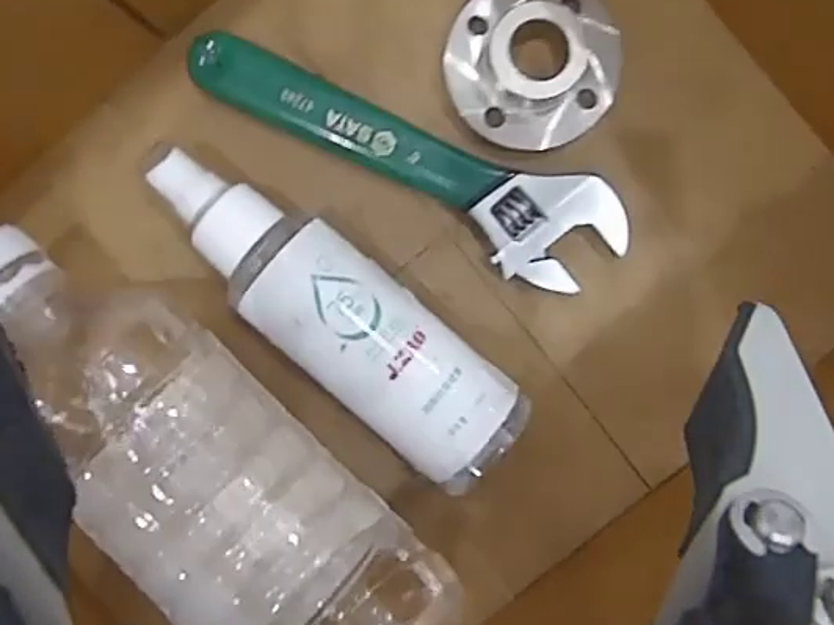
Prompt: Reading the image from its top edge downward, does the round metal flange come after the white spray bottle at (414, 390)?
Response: no

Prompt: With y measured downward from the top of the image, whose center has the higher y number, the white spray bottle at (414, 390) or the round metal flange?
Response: the white spray bottle

